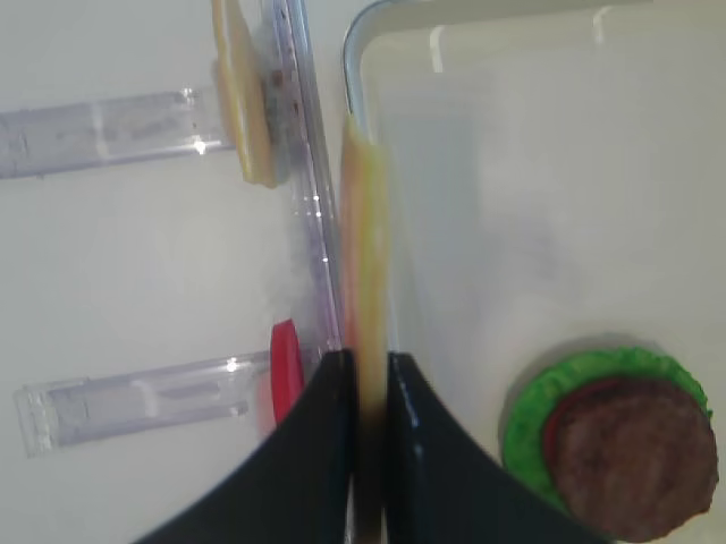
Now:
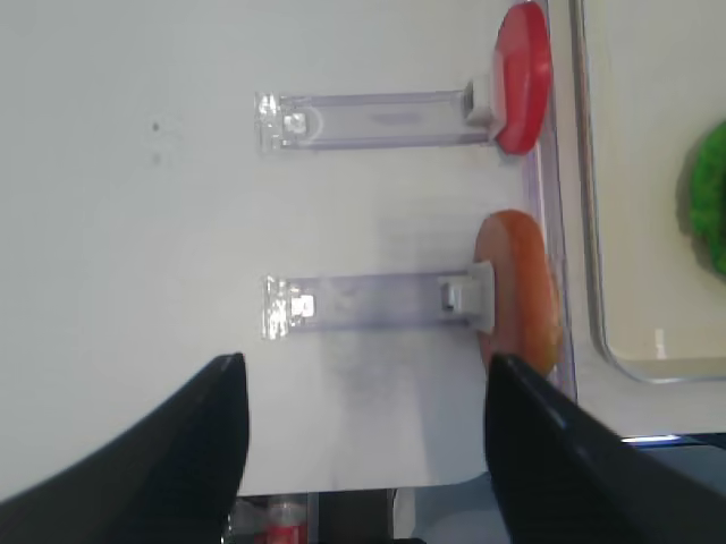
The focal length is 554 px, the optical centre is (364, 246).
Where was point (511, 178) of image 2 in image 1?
hidden
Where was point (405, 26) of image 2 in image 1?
[186, 289]
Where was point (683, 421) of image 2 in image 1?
out of view
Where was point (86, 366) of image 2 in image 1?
out of view
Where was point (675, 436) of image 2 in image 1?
out of view
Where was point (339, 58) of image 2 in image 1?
[113, 335]
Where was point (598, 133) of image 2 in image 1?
hidden
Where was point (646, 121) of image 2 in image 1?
[465, 363]
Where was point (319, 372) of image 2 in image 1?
out of view
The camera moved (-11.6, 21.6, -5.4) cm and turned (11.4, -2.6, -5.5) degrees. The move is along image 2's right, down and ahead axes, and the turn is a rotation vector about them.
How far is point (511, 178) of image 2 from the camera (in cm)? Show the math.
Same point in image 1: hidden, so can't triangulate
Depth by eye ~ 35.1 cm
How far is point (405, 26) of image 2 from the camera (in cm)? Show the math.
Same point in image 1: (186, 289)
Lens distortion: small
With the camera's turn undone = (186, 289) rotated by (-11.4, 2.6, 5.5) degrees = (199, 385)
Disparity in y = 385 - 26 = 359 px
Pixels from centre = 385 - 246 = 139 px
Depth = (focal length * move down - pixels from centre * move ahead) / disparity = (554 * 21.6 - 139 * (-5.4)) / 359 = (11966.4 - (-750.6)) / 359 = 12717 / 359 = 35.4 cm
